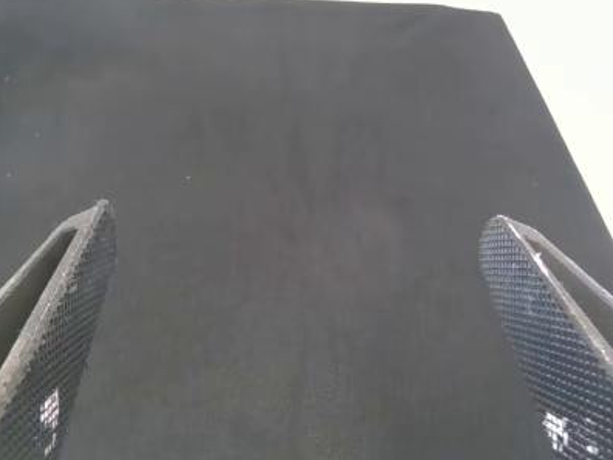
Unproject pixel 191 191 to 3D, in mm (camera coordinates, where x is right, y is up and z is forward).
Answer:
(-93, 31, 400)

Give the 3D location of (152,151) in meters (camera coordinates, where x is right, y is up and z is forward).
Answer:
(-0.135, 0.069, 0.430)

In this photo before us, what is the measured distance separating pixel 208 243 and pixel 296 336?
98 mm

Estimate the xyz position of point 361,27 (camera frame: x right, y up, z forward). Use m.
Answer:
(0.063, 0.240, 0.612)

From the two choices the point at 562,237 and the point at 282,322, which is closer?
the point at 282,322

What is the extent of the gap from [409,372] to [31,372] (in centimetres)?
26.8

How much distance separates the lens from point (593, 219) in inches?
16.55

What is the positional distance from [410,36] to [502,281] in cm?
54.7

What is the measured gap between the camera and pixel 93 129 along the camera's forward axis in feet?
1.455

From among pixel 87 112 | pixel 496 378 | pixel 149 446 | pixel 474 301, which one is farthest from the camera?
pixel 87 112

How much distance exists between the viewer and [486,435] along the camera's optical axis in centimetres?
29.1

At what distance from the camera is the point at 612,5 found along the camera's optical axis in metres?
0.625

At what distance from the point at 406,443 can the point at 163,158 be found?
291 mm

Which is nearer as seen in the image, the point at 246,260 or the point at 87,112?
the point at 246,260

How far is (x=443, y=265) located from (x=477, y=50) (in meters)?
0.333

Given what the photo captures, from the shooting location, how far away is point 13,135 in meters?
0.429

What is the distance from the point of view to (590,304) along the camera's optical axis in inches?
3.85

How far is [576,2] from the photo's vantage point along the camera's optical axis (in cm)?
63.6

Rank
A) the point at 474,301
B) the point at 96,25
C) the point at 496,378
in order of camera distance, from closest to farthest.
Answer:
the point at 496,378, the point at 474,301, the point at 96,25

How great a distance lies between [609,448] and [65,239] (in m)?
0.107

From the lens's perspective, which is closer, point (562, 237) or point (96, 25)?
point (562, 237)

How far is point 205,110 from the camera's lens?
475 millimetres

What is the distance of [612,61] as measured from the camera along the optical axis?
2.050ft
